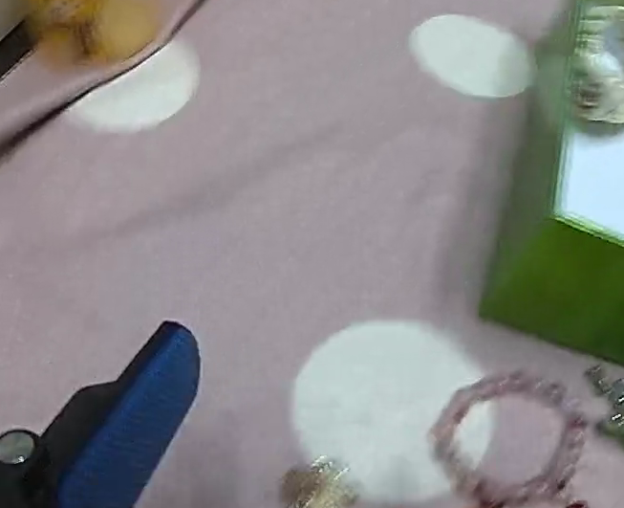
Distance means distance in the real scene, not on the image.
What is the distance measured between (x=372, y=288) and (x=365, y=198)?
4.3cm

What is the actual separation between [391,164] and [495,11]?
0.497 ft

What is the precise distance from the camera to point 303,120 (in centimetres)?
26.7

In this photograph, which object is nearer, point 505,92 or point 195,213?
point 195,213

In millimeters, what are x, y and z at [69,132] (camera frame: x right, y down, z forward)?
(-112, -50, 247)

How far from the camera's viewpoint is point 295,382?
0.21 metres

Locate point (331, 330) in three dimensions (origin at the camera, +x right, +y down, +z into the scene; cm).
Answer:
(0.7, 2.8, 21.8)

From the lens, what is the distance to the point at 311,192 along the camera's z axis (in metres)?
0.25

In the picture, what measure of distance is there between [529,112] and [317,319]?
158 mm

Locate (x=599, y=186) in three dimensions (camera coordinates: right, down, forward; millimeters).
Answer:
(142, -31, 266)

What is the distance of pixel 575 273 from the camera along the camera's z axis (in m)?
0.18

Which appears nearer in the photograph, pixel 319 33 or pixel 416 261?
pixel 416 261

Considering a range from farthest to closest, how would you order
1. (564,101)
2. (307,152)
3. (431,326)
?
(307,152)
(431,326)
(564,101)

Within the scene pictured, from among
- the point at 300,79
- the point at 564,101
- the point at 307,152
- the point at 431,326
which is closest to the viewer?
the point at 564,101

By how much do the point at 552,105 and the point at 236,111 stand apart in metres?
0.14

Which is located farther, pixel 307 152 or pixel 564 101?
pixel 307 152

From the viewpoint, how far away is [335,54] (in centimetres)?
29.3

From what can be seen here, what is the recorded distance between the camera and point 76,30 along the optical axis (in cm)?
24.7

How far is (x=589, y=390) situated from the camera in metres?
0.21

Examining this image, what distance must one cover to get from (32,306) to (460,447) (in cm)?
16.5

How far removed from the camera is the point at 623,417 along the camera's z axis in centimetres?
20.1

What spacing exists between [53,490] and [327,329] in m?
0.15

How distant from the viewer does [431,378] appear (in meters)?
0.21
